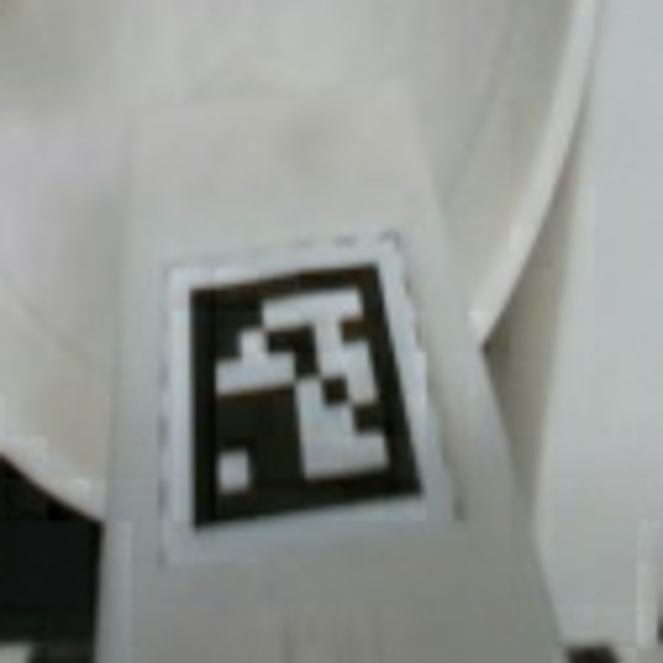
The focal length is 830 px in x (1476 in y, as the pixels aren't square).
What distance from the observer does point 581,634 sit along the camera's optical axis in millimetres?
126

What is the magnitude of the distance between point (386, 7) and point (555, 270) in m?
0.033

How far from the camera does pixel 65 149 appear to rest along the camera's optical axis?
0.405ft

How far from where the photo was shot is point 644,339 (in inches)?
4.59

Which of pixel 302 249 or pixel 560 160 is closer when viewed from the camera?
pixel 302 249

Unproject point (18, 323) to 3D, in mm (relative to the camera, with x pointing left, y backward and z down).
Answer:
(47, -121, -1)

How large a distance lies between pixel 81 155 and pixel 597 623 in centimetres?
8.6

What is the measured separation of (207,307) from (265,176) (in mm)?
14

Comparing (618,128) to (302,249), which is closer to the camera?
(302,249)

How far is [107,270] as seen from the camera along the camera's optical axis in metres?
0.127

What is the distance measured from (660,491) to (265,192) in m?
0.065

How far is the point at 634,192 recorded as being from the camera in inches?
4.42

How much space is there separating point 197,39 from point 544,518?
0.212 feet

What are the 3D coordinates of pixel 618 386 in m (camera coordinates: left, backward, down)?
(-0.039, -0.118, 0.004)

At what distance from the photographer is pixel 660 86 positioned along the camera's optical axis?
4.31 inches

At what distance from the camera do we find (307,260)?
0.281ft

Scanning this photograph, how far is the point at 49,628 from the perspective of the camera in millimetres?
155

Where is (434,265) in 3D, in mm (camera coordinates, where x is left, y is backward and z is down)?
(-10, -85, -4)

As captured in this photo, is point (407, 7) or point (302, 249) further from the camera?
point (407, 7)

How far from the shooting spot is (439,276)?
0.084 m
